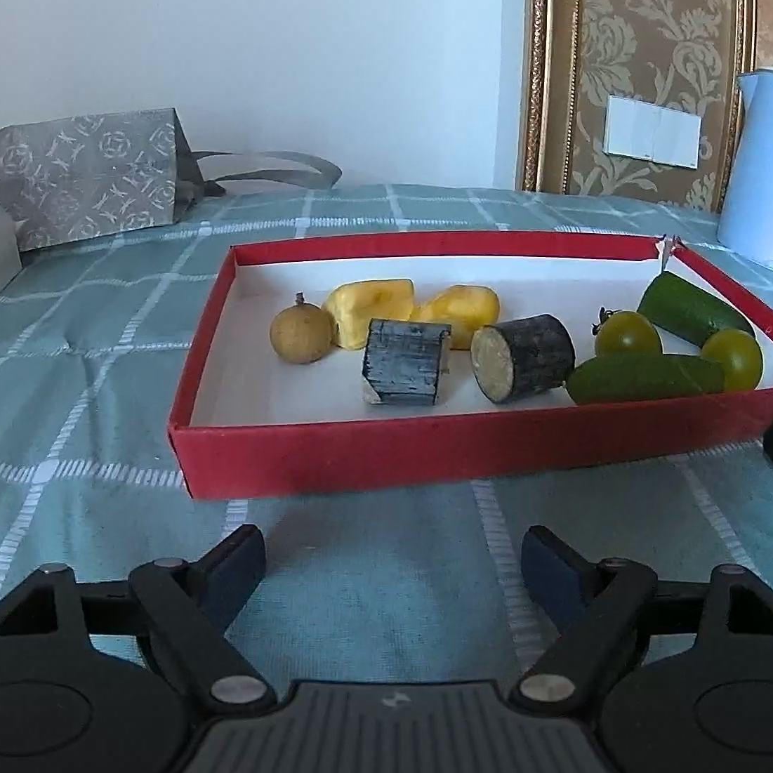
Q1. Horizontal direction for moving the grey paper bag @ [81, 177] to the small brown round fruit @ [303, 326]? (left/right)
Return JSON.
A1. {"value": "right"}

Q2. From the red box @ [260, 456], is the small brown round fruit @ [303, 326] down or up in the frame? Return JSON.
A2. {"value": "up"}

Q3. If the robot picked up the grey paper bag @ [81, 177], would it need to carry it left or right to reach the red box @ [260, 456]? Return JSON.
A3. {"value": "right"}

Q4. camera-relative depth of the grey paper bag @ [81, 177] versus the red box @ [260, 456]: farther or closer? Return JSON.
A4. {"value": "farther"}

